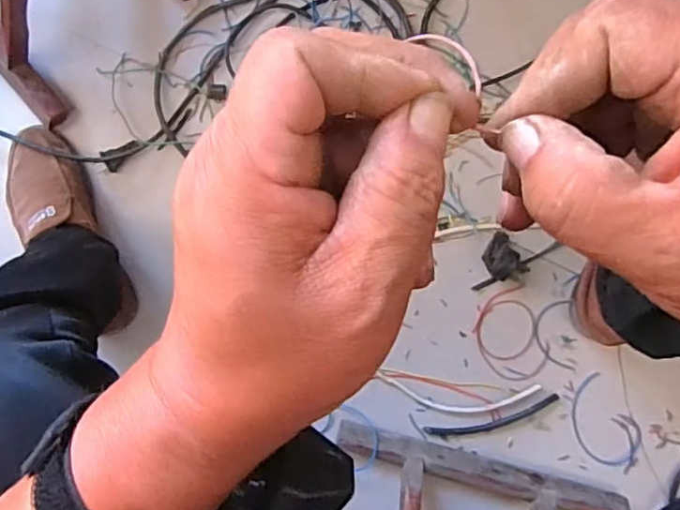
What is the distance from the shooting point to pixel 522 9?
67.7cm

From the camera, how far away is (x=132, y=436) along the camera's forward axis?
0.183 meters

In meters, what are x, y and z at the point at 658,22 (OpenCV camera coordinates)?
(0.080, -0.060, 0.164)

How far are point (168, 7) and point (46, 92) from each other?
0.175m

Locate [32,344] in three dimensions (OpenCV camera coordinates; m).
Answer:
(-0.185, 0.054, 0.338)

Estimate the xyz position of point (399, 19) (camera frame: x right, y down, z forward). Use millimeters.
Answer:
(60, -260, 663)

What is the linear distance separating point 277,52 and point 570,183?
85mm

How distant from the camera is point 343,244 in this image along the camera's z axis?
0.534ft

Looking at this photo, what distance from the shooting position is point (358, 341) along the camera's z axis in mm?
163

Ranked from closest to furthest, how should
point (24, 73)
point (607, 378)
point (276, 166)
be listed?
point (276, 166) → point (24, 73) → point (607, 378)

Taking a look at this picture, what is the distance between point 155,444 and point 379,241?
93 millimetres

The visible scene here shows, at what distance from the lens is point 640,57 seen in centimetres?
16.7

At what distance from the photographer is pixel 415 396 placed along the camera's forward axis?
0.723 metres

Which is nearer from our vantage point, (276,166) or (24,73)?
(276,166)

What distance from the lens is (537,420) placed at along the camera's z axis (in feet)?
2.354

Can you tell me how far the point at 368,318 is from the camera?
0.162 m

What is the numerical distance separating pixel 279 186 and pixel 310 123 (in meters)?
0.019

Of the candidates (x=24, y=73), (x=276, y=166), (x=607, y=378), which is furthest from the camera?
(x=607, y=378)

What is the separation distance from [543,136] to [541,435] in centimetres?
60.8

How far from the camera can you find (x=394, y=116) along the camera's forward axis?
170 mm

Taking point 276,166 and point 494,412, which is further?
point 494,412

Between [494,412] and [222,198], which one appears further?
[494,412]

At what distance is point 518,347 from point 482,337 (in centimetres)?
3.9
